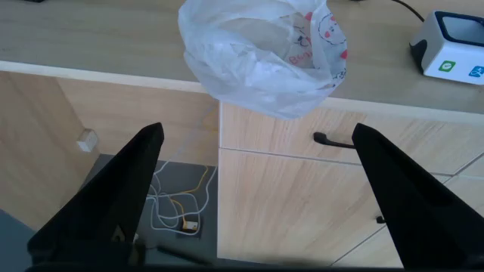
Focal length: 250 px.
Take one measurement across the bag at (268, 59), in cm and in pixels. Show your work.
Real size ≈ 24.7 cm
Edge pixels: (184, 59), (345, 59)
Size in pixels = 345 - 184 = 161 px
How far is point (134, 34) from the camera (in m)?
0.443
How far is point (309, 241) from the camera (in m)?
0.783
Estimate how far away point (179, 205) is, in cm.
121.4
